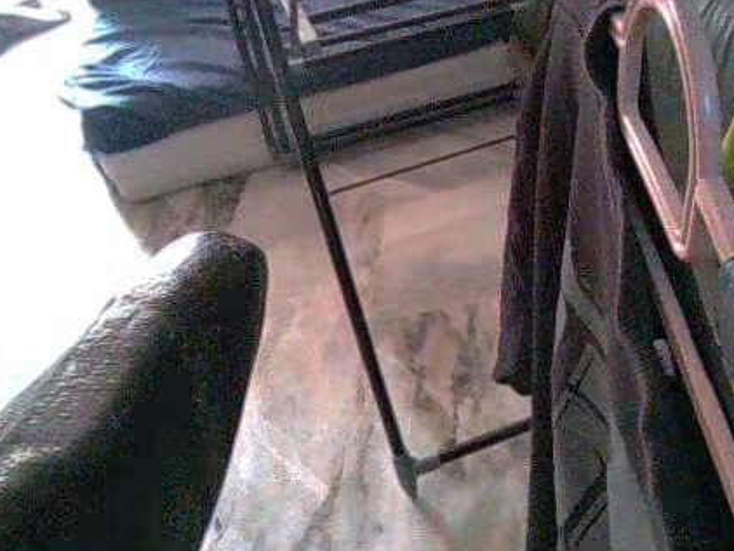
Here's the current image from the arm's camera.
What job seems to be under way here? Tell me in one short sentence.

It looks like clothes are being hung on or taken off a rack, though the photo doesn't make it certain.

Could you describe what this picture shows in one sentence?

Dark clothing and a pinkish hanger are at the right beside a thin dark metal frame on a marbled floor, with a mattress partly covered in dark blue fabric behind and a large dark rounded shape at the lower left.

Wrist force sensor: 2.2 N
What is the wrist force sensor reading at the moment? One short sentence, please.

The wrist force sensor reads 2.2 N.

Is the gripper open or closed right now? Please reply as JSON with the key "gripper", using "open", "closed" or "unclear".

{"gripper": "unclear"}

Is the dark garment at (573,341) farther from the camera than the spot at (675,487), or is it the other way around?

the dark garment at (573,341)

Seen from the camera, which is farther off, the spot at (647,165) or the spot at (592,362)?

the spot at (592,362)

